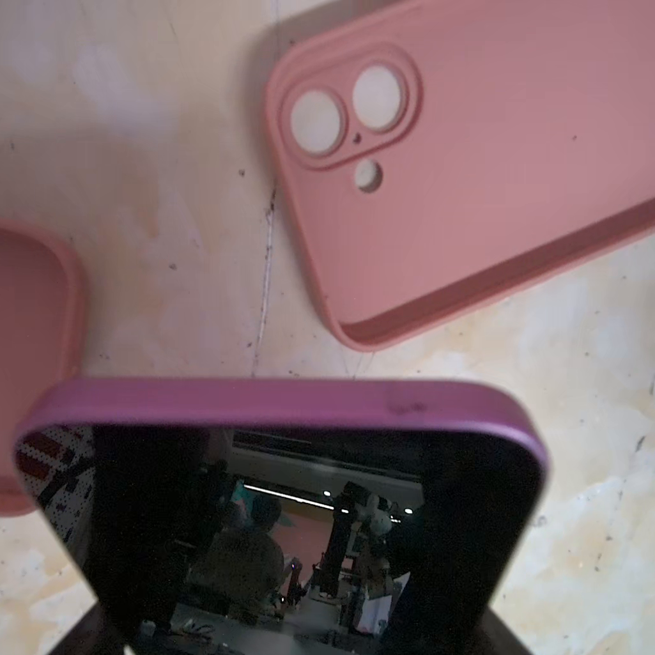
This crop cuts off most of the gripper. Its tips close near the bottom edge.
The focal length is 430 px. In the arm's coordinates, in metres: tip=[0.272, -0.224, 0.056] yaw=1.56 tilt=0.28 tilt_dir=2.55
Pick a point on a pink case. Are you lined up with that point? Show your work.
Pink case: at (589, 121)
Spot straight below the gripper: (262, 508)
Error right in the image ≈ 0.096 m
Error up in the image ≈ 0.110 m
Image right, in the arm's axes = (cos(yaw), sin(yaw)) = (cos(1.56), sin(1.56)) = (0.011, 1.000)
Image up, in the arm's axes = (-sin(yaw), cos(yaw)) = (-1.000, 0.011)
Move = error right * image right + error up * image up = 0.096 * (0.011, 1.000) + 0.110 * (-1.000, 0.011) = (-0.109, 0.097) m
New position = tip + move = (0.272, -0.224) + (-0.109, 0.097) = (0.163, -0.127) m
Distance to move = sqrt((-0.109)^2 + 0.097^2) = 0.146 m
Lined up (within 0.02 m)? 0.146 >= 0.02, so no
